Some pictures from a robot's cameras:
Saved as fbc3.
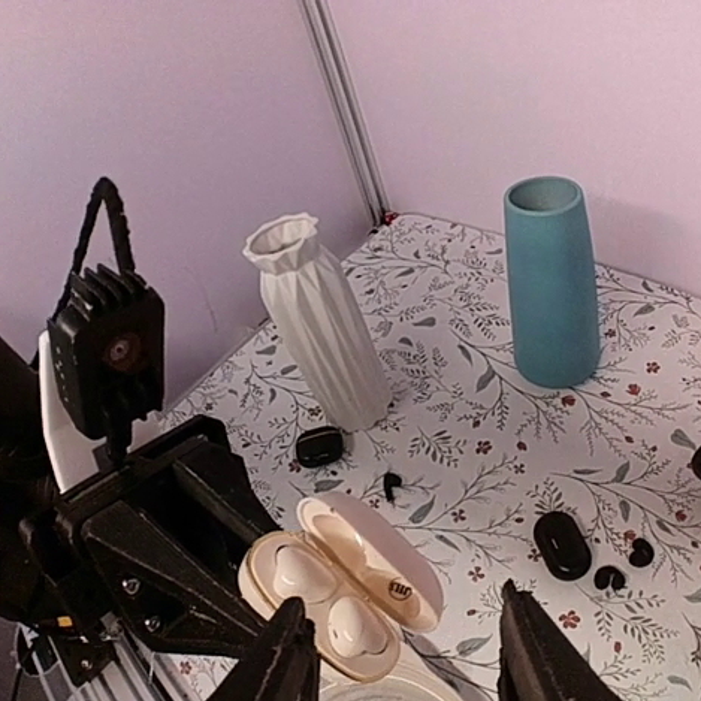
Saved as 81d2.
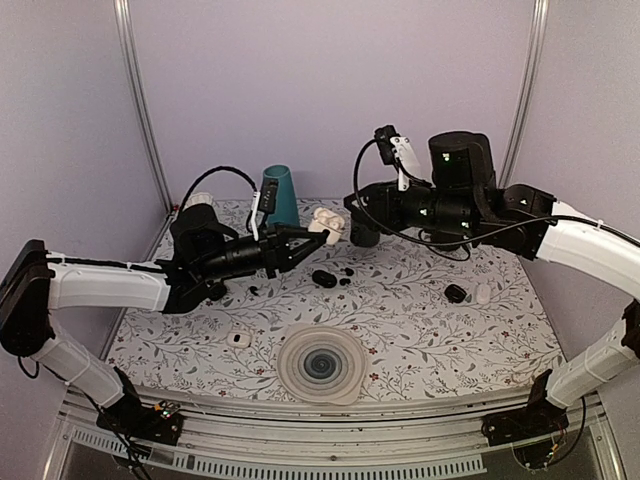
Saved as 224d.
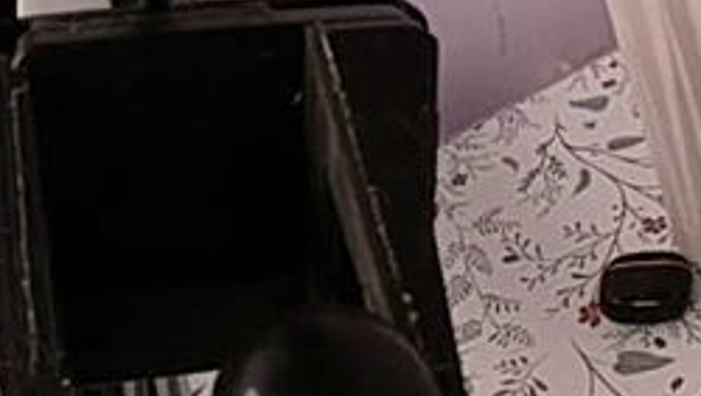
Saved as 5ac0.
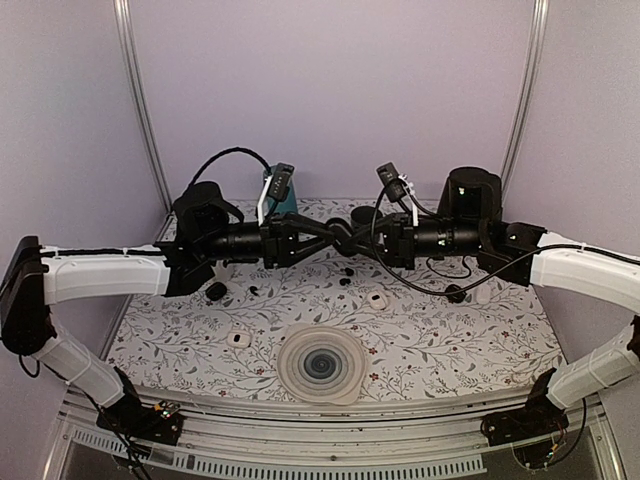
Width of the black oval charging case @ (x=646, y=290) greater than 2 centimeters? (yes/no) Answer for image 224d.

Yes

